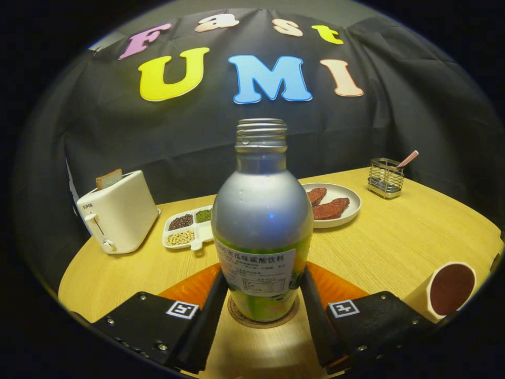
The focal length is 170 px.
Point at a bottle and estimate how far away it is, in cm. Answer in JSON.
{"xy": [261, 212], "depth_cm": 8.2}
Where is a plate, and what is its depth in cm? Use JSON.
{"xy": [337, 191], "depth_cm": 41.9}
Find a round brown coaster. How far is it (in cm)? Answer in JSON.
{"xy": [261, 325], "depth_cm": 13.3}
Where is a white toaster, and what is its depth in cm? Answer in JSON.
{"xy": [118, 209], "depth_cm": 24.4}
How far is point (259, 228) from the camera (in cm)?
8.1
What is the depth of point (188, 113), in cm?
49.7
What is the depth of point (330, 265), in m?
0.225
